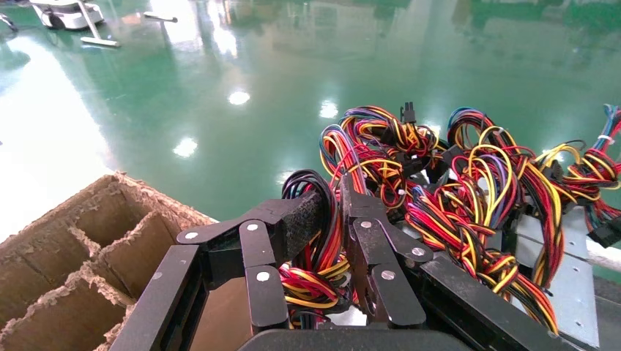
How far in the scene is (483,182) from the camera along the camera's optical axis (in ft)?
0.94

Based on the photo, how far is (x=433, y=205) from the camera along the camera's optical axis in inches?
9.21

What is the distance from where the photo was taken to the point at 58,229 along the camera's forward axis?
0.43m

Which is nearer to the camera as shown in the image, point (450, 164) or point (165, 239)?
point (450, 164)

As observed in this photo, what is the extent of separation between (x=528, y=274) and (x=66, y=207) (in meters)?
0.56

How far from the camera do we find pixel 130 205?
49.5cm

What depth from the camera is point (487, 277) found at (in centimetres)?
20.5

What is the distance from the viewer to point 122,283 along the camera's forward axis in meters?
0.44

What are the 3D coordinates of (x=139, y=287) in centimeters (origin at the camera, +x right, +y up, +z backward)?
(-25.3, -15.8, -46.3)

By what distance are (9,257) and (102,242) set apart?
0.11 m

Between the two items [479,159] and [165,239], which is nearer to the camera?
[479,159]

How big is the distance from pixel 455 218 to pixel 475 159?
2.65 inches

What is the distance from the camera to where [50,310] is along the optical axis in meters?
0.36

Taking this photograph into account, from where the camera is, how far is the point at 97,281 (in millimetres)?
370

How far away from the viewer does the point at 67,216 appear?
44.1 centimetres

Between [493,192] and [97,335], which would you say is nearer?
[493,192]

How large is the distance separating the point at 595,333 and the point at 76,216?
591mm

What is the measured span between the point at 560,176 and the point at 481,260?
7.23 inches

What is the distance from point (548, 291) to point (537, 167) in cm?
10.8

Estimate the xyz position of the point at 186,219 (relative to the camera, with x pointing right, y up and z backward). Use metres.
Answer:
(-0.172, -0.055, -0.433)

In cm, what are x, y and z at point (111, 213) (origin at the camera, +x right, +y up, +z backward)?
(-30.7, -5.2, -48.5)

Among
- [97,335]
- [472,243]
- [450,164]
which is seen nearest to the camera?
[472,243]

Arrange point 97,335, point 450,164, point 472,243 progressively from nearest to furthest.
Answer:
1. point 472,243
2. point 450,164
3. point 97,335
